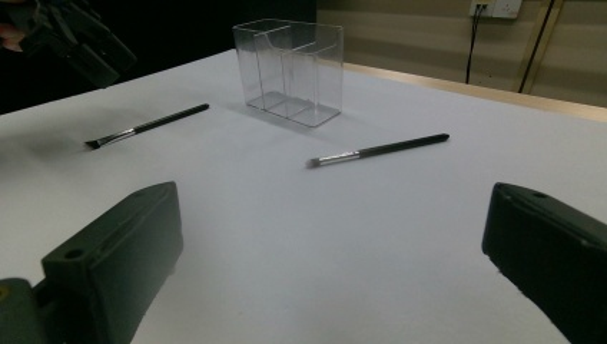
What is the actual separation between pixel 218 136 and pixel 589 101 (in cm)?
147.5

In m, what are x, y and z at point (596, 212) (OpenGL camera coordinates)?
(0.214, -0.030, -0.226)

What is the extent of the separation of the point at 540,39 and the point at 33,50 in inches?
59.91

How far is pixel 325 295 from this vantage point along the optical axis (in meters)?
0.186

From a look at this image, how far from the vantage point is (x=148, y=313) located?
0.185 meters

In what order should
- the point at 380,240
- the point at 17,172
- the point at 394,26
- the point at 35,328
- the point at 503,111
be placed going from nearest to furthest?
1. the point at 35,328
2. the point at 380,240
3. the point at 17,172
4. the point at 503,111
5. the point at 394,26

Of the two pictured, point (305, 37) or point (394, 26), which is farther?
point (394, 26)

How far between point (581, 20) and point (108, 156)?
1509 mm

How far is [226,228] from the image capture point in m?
0.238

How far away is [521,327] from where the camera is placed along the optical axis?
0.534ft

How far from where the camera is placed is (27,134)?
397mm

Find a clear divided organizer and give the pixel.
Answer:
[289,70]

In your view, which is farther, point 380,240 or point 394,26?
point 394,26

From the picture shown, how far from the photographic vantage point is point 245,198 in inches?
10.44

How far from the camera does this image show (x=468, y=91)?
0.476m

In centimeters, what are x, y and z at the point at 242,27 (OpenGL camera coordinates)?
(-7.5, 17.8, -38.4)

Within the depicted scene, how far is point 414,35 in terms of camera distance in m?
1.448

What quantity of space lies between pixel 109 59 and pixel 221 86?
15.7 centimetres
